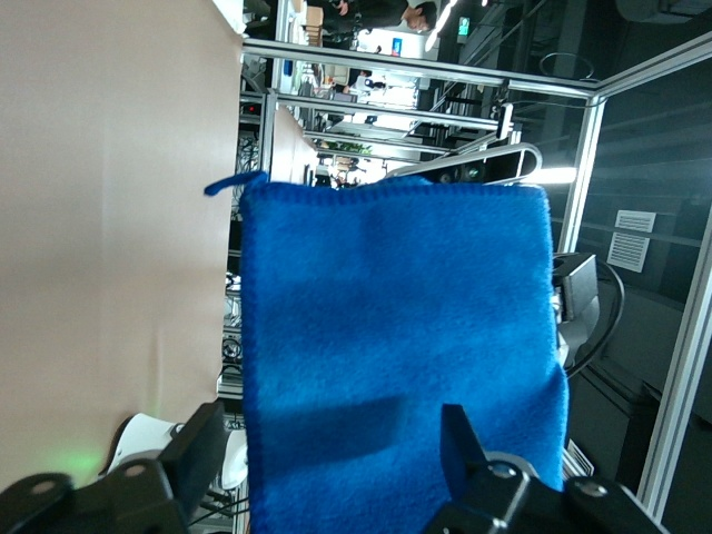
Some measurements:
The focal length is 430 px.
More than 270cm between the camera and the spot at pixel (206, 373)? No
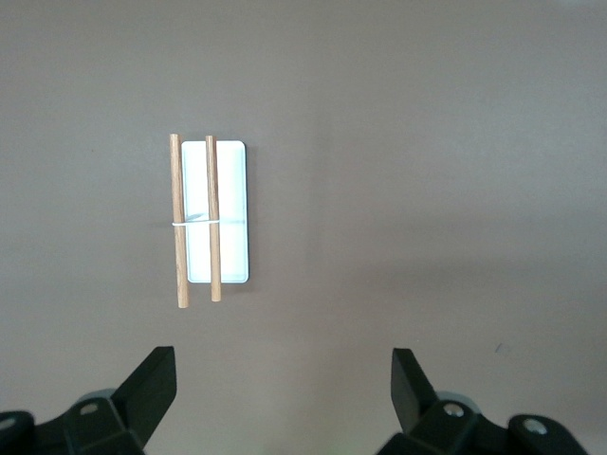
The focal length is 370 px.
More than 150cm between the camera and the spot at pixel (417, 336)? No
